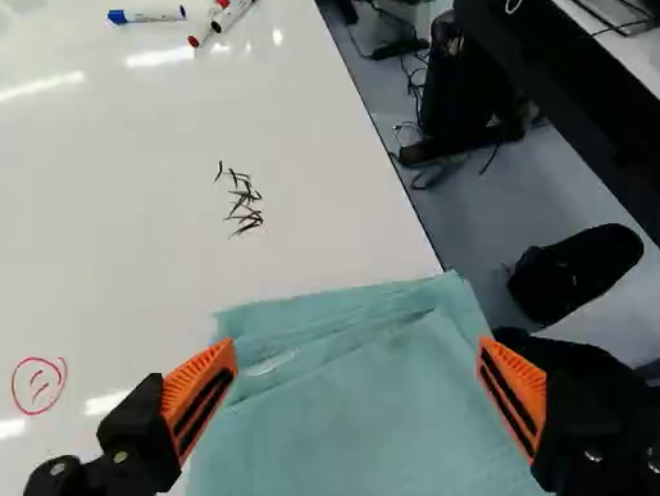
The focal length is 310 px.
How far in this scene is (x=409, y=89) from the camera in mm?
1648

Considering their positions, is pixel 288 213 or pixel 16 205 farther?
pixel 16 205

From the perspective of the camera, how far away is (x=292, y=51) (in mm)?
471

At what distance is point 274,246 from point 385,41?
1.93 metres

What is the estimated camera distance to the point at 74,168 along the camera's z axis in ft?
1.26

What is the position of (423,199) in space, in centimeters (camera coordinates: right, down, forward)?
(39.9, -20.2, 129.4)

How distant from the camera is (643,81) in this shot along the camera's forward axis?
0.40 metres

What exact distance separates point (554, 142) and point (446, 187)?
602mm

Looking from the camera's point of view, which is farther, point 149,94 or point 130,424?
point 149,94

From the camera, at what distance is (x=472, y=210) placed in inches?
49.08

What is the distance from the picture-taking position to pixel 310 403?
0.712 feet

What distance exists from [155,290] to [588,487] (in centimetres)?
32.5

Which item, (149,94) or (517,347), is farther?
(517,347)

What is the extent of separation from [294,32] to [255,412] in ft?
1.72

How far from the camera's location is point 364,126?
0.39 meters

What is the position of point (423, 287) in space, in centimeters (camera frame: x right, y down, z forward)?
(7.9, 3.4, 24.8)

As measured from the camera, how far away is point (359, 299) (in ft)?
0.84
